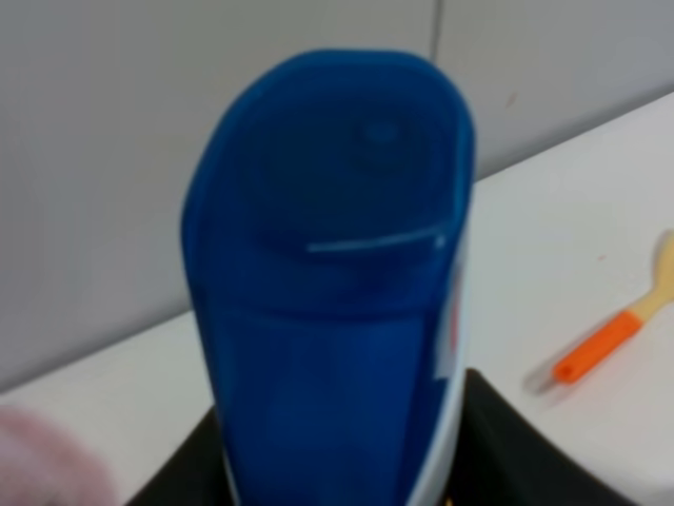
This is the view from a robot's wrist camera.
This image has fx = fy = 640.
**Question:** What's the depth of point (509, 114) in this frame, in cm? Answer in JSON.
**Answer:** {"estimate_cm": 48.2}

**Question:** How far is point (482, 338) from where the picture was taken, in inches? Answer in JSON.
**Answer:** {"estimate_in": 15.5}

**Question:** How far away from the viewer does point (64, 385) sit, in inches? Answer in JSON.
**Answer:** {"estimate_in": 14.8}

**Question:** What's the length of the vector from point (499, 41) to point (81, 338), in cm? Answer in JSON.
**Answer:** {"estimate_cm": 32.7}

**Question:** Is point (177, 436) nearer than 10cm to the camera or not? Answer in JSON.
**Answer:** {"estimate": false}

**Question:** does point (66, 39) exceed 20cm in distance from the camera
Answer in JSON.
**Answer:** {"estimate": true}

